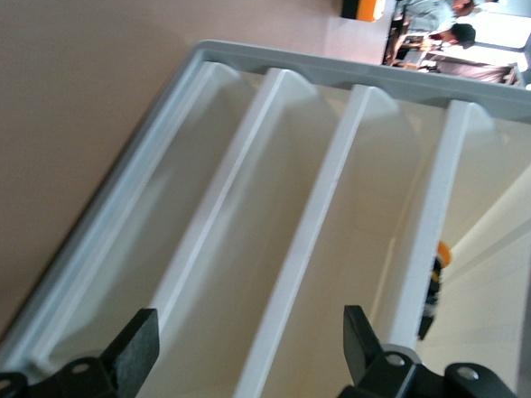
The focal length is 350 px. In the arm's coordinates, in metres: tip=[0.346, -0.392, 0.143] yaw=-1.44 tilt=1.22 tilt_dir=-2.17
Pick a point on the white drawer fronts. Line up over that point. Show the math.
White drawer fronts: pixel (298, 236)
Going straight down, the gripper lands at: (34, 215)
Gap right in the picture ≈ 0.054 m
Gap up in the picture ≈ -0.001 m
Picture right, in the arm's axes = (cos(yaw), sin(yaw)) = (cos(-1.44), sin(-1.44)) = (0.130, -0.991)
Picture up, in the arm's axes = (-sin(yaw), cos(yaw)) = (0.991, 0.130)
Move = gap right * picture right + gap up * picture up = 0.054 * (0.130, -0.991) + (-0.001) * (0.991, 0.130) = (0.006, -0.054) m
New position = tip + move = (0.346, -0.392) + (0.006, -0.054) = (0.352, -0.446) m
Distance to move = sqrt(0.006^2 + (-0.054)^2) = 0.054 m
Lined up to begin with (within 0.02 m)? 0.054 >= 0.02, so no
